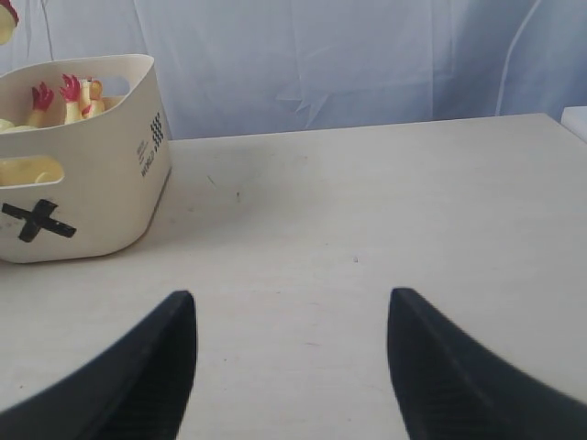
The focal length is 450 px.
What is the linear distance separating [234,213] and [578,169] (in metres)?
0.395

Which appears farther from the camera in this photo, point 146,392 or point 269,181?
point 269,181

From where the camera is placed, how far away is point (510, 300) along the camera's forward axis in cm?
36.1

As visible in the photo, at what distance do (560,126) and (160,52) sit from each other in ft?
2.025

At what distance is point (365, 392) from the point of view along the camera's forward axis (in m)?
0.299

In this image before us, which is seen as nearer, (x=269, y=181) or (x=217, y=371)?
(x=217, y=371)

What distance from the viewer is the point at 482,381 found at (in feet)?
0.245

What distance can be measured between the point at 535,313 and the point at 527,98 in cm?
52.9

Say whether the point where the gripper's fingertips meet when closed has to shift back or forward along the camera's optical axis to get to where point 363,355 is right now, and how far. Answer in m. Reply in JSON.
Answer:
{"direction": "forward", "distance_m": 0.205}

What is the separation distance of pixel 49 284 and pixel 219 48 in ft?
1.561

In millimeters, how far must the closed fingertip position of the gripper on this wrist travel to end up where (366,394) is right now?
208

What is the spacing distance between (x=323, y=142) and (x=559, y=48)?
0.412 m

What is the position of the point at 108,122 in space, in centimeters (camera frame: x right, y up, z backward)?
(-15.8, 6.7, -39.1)

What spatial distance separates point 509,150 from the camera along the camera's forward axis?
570 millimetres

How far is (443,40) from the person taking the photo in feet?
2.355

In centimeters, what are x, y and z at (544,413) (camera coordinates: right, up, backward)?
(3.6, -3.0, -6.4)

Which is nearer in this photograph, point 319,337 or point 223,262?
point 319,337

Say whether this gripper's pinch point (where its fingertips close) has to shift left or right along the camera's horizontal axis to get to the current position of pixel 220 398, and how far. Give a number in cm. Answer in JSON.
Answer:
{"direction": "left", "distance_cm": 4.7}

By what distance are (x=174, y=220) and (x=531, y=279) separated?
35.0 cm

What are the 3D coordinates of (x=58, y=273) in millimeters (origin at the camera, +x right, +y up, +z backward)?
(-220, -69, -429)

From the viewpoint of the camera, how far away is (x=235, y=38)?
2.416ft

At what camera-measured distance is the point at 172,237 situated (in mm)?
466

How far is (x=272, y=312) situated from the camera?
365mm

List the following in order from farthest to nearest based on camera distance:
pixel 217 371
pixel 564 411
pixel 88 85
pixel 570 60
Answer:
pixel 570 60, pixel 88 85, pixel 217 371, pixel 564 411

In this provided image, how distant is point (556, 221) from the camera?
0.442 metres

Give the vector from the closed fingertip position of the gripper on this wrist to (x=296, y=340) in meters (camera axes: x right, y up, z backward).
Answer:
(0.004, -0.073, -0.219)

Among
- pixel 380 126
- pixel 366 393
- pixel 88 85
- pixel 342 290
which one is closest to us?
pixel 366 393
